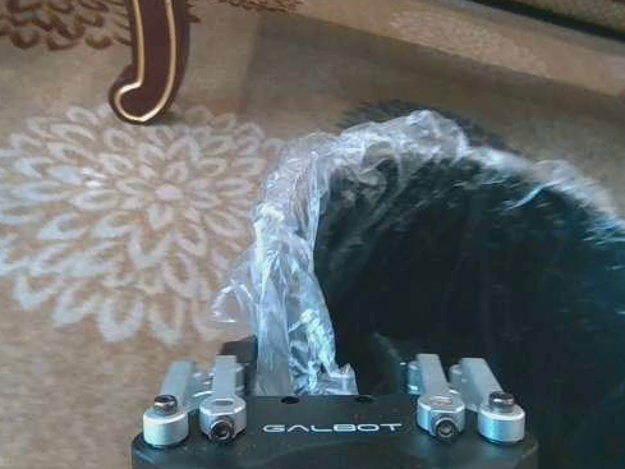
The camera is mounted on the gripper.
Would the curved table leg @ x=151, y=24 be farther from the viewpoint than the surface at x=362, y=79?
No.
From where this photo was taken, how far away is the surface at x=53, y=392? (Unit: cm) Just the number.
39.6
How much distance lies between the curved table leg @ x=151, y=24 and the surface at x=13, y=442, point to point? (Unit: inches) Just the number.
19.4
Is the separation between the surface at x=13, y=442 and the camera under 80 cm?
Yes.
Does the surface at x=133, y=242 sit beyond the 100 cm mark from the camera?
No.
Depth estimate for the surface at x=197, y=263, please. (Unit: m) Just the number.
0.542
